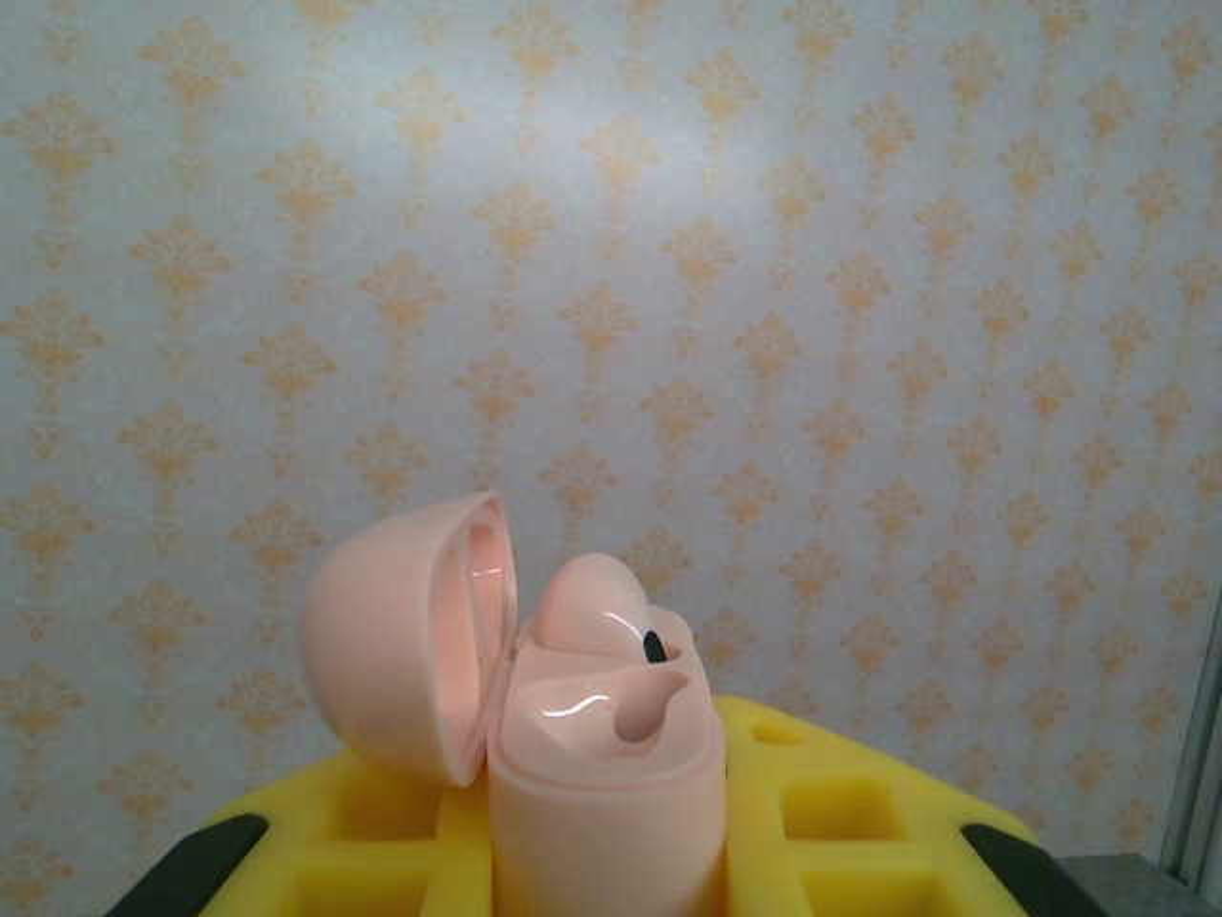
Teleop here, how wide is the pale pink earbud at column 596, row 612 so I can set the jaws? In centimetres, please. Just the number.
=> 1.2
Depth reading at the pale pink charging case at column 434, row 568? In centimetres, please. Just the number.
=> 6.2
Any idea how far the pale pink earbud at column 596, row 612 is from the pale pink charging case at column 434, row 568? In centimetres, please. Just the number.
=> 2.4
